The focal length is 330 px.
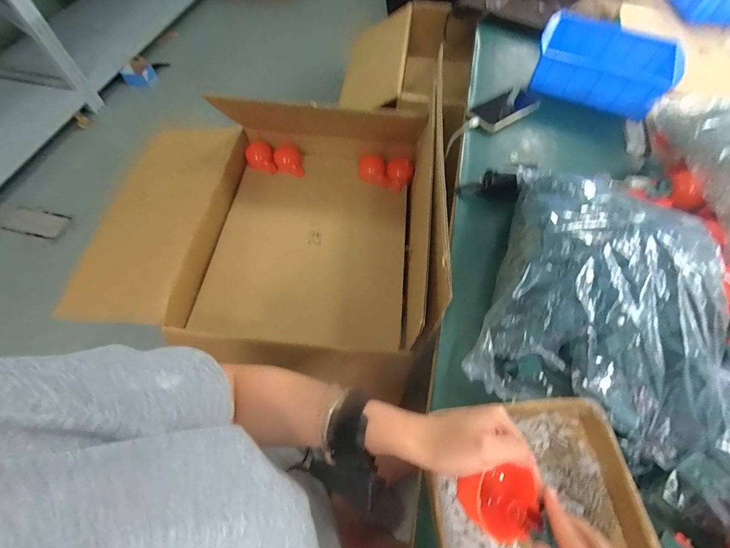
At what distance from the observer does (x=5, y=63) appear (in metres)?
1.479

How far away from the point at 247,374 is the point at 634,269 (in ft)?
1.418

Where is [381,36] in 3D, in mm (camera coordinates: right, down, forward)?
(50, -704, 981)

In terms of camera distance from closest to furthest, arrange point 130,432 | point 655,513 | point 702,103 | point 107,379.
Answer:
point 130,432 → point 107,379 → point 655,513 → point 702,103

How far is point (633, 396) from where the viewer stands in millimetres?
347

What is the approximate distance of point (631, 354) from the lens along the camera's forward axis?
0.350 metres

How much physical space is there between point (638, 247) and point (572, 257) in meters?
0.073

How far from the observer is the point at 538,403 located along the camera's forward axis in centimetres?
35.1

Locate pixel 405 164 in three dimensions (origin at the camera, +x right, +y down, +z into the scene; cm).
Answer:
(9.0, -24.2, 73.7)

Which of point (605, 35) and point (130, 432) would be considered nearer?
point (130, 432)

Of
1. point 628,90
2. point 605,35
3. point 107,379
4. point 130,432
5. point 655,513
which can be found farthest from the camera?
point 605,35

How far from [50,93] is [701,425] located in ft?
7.890

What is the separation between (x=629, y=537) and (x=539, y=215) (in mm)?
344

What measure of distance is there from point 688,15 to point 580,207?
927 millimetres

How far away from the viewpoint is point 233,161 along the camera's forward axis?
705 mm

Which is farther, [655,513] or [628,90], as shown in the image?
[628,90]

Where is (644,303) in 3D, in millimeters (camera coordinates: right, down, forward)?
(298, 31, 354)

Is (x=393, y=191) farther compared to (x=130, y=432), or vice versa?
(x=393, y=191)

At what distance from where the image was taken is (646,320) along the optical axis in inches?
13.79

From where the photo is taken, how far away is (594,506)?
1.058ft

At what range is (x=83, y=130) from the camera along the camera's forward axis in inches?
61.50

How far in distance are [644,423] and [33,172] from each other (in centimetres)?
196.5

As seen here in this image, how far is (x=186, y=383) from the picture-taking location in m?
0.261
